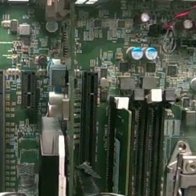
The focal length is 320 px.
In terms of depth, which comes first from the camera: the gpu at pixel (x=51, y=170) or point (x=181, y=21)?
The gpu at pixel (x=51, y=170)
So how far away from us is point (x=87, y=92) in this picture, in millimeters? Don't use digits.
Two hundred twelve millimetres
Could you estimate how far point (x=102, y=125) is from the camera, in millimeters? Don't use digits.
Two hundred twenty-three millimetres
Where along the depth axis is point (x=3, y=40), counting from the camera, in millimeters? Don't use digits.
Two hundred millimetres
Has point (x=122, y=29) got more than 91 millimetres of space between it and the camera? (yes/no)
Yes
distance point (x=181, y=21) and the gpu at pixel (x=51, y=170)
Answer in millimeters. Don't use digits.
One hundred thirty-five millimetres
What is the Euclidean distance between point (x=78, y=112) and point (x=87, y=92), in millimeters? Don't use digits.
Sixteen millimetres
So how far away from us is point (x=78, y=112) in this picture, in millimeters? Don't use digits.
Two hundred eighteen millimetres
